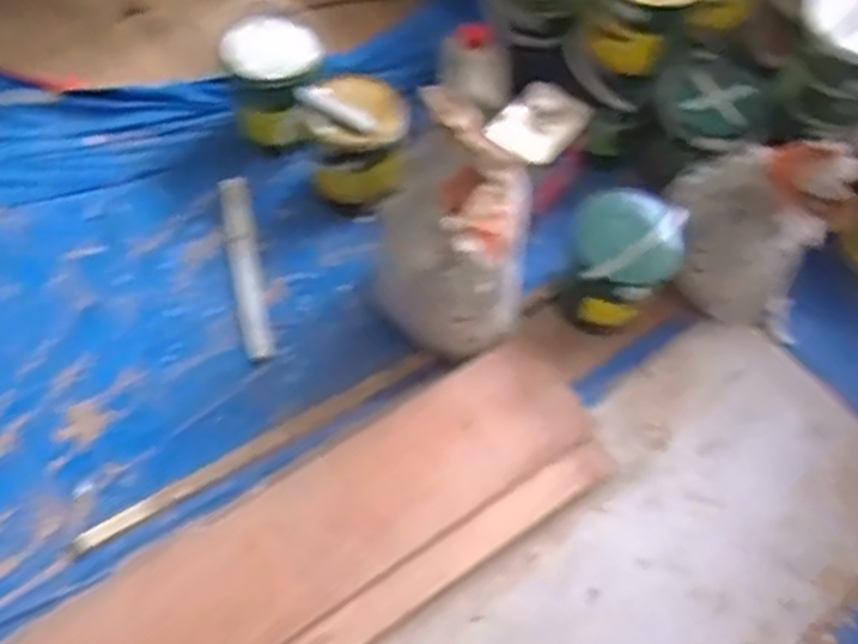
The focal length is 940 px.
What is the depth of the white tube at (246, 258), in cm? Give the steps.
Edge pixels: (230, 178), (261, 361)
Physical size ~ 35.1 cm
Size in the image = sqrt((261 - 230)**2 + (361 - 178)**2) = 186 px
Depth = focal length * physical size / size in the image = 940 * 35.1 / 186 = 177.4 cm
